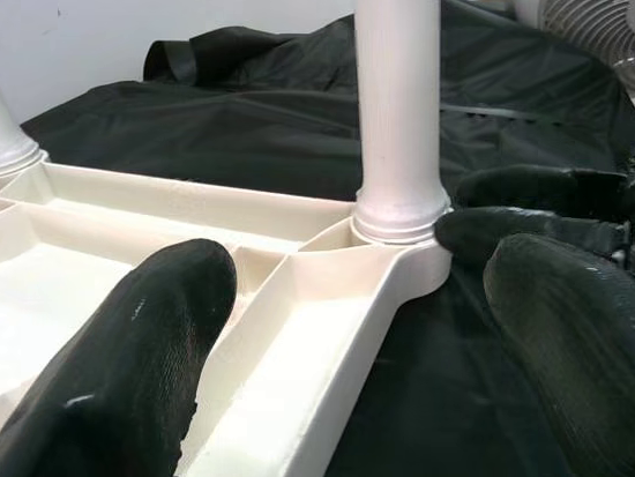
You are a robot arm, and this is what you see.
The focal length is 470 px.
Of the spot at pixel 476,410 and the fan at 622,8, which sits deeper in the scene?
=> The fan at 622,8.
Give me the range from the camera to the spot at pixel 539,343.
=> 8.2 centimetres.
